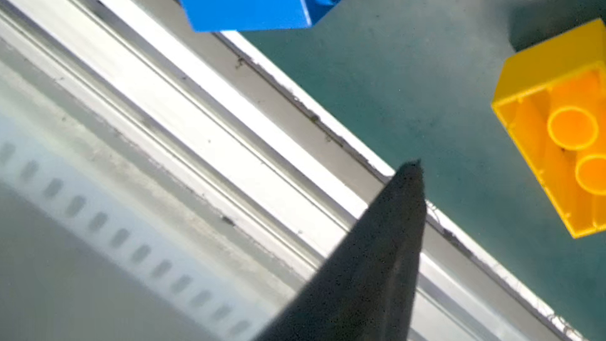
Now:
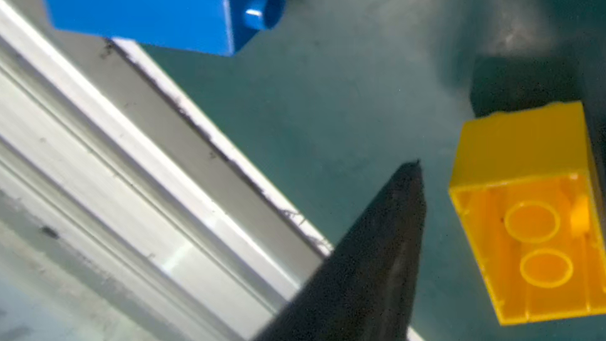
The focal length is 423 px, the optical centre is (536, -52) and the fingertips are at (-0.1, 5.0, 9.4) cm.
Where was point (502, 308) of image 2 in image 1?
[570, 221]
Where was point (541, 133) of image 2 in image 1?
[565, 50]
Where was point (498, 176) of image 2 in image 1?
[528, 89]
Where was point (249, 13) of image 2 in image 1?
out of view
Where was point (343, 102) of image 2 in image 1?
[408, 65]
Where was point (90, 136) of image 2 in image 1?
[240, 133]
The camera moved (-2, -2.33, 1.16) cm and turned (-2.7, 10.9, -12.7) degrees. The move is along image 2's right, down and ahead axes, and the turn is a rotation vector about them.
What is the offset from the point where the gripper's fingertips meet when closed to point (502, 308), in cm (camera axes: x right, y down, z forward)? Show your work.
Same point in image 1: (570, 221)
Lens distortion: small
With the camera's turn undone = (570, 221) rotated by (2.7, -10.9, 12.7) degrees = (432, 190)
Disparity in y = 190 - 308 = -118 px
Pixels from centre = 190 - (-52) = 242 px
Depth = (focal length * move down - pixels from centre * move ahead) / disparity = (423 * (-2.33) - 242 * 1.16) / (-118) = (-985.59 - 280.72) / (-118) = -1266.31 / (-118) = 10.7 cm
Right of the camera: about -0.9 cm
Down from the camera: about 8.6 cm
Offset = (right, down, depth) - fingertips = (-0.9, 8.6, 10.7) - (-0.1, 5.0, 9.4) = (-0.8, 3.6, 1.3) cm
Is that point where the fingertips would close? no
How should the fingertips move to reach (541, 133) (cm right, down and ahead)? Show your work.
Same point in image 1: (565, 50)
Lens distortion: small
With the camera's turn undone = (565, 50) rotated by (2.7, -10.9, 12.7) degrees = (464, 25)
Disparity in y = 25 - 133 = -108 px
Pixels from centre = 25 - (-52) = 77 px
Depth = (focal length * move down - pixels from centre * move ahead) / disparity = (423 * (-2.33) - 77 * 1.16) / (-108) = (-985.59 - 89.32) / (-108) = -1074.91 / (-108) = 10.0 cm
Right of the camera: about 0.1 cm
Down from the camera: about 4.1 cm
Offset = (right, down, depth) - fingertips = (0.1, 4.1, 10.0) - (-0.1, 5.0, 9.4) = (0.2, -0.9, 0.6) cm
Is that point where the fingertips would close? maybe
